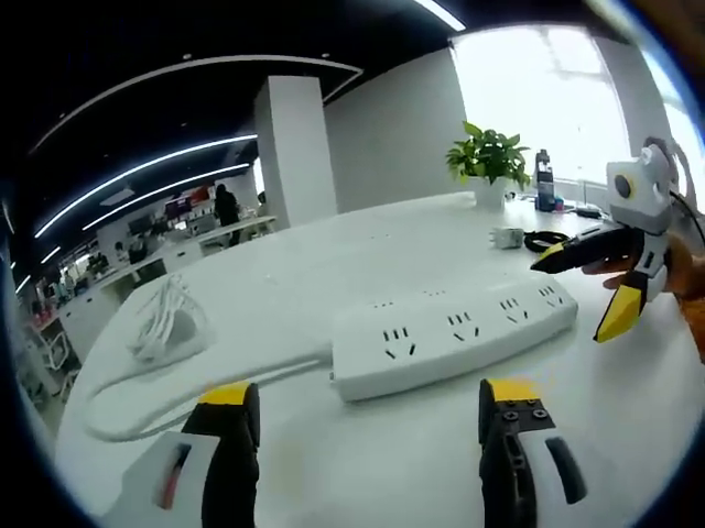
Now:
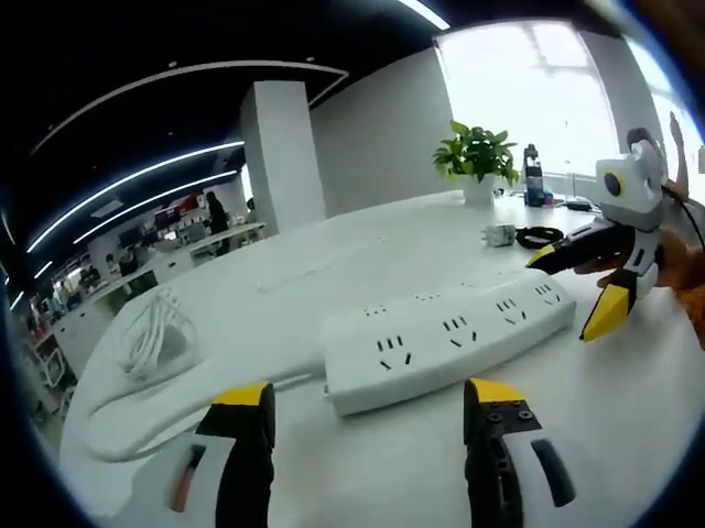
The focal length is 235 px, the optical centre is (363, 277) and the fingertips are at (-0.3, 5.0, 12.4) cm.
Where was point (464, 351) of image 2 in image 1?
[467, 345]
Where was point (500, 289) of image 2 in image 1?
[505, 289]
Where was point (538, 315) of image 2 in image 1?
[540, 315]
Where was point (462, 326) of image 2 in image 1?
[465, 321]
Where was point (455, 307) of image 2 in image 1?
[460, 303]
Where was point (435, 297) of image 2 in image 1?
[441, 293]
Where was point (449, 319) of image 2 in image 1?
[454, 314]
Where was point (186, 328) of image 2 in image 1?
[196, 314]
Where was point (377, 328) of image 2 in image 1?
[383, 320]
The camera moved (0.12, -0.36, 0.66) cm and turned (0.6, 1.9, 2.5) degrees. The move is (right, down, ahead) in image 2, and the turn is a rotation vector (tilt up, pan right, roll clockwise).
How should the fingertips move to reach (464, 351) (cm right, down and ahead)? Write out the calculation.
Same point in image 1: (467, 345)
Lens distortion: small
With the camera's turn undone = (467, 345) rotated by (-0.6, -1.9, -2.5) degrees = (461, 342)
Shift in y = 342 - 351 = -9 px, too small to triangulate
Estimated depth ≈ 12.5 cm
Right of the camera ≈ 6.0 cm
Down from the camera ≈ 4.4 cm
From the fingertips = (right, down, depth) - fingertips = (6.0, 4.4, 12.5) - (-0.3, 5.0, 12.4) = (6.3, -0.6, 0.1) cm
Between the fingers? no
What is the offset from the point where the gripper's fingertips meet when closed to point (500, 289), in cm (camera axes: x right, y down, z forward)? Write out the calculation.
Same point in image 1: (505, 289)
Lens distortion: too large to triangulate
Estimated depth ≈ 16.0 cm
Right of the camera ≈ 10.7 cm
Down from the camera ≈ 1.0 cm
From the fingertips = (right, down, depth) - fingertips = (10.7, 1.0, 16.0) - (-0.3, 5.0, 12.4) = (11.0, -4.0, 3.6) cm
Between the fingers? no
